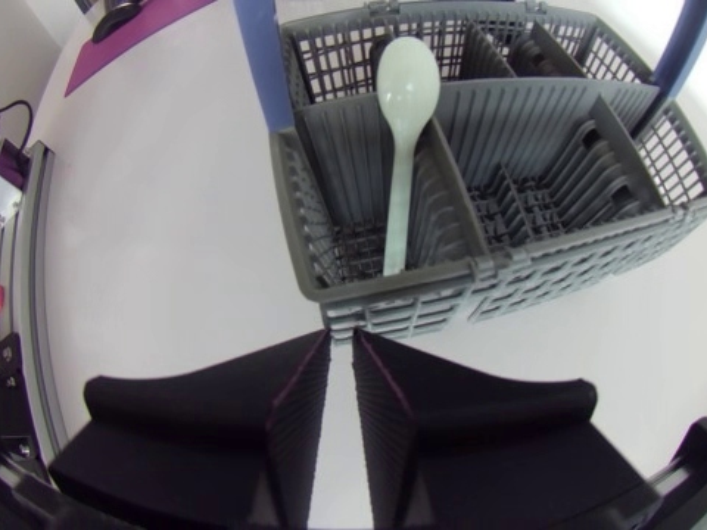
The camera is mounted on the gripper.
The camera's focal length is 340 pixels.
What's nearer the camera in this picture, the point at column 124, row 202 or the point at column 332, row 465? The point at column 332, row 465
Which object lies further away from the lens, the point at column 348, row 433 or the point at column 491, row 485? The point at column 348, row 433
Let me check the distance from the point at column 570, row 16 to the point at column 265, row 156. About 0.271m
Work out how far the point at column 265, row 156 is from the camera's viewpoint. About 0.258m
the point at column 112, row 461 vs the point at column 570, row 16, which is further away The point at column 570, row 16
